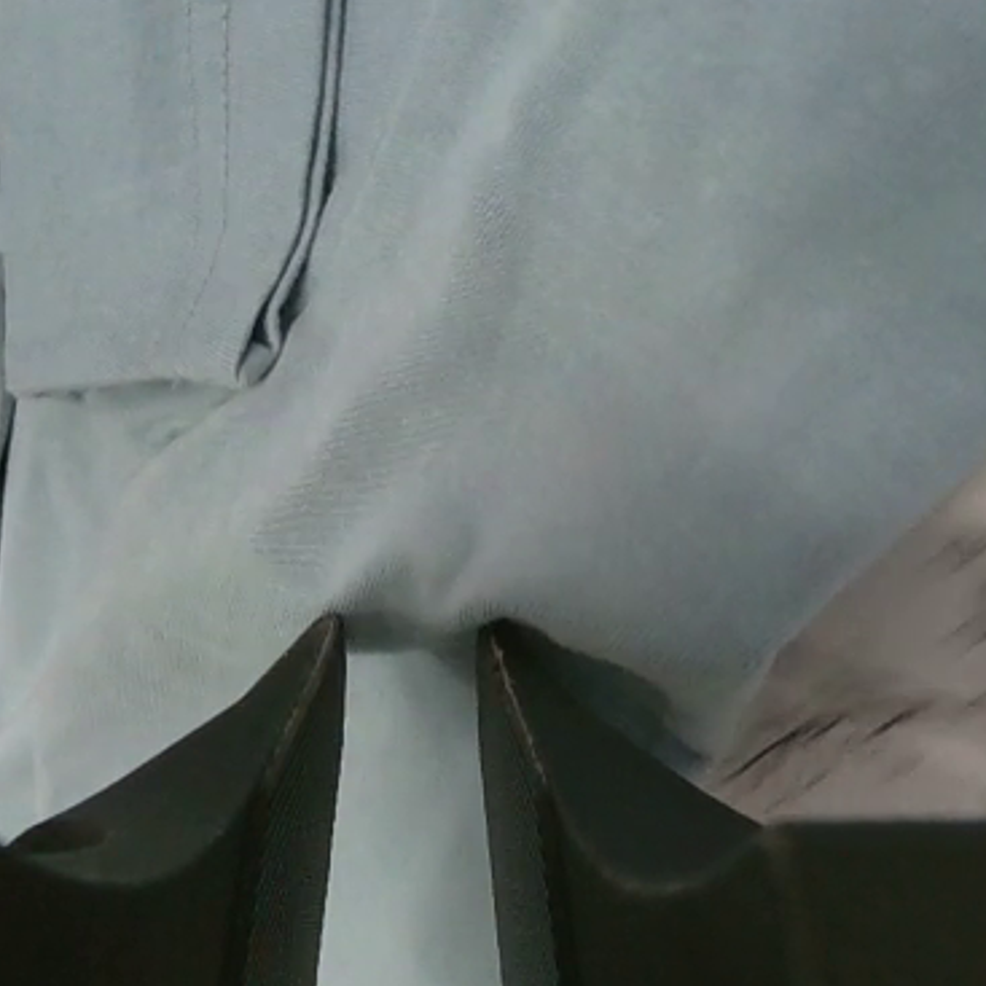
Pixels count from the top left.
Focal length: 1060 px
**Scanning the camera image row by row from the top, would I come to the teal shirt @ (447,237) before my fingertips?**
Yes.

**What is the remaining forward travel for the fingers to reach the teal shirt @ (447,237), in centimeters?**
3.1cm along the approach axis.

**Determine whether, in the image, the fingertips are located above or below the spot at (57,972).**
In the image, the fingertips are above the spot at (57,972).

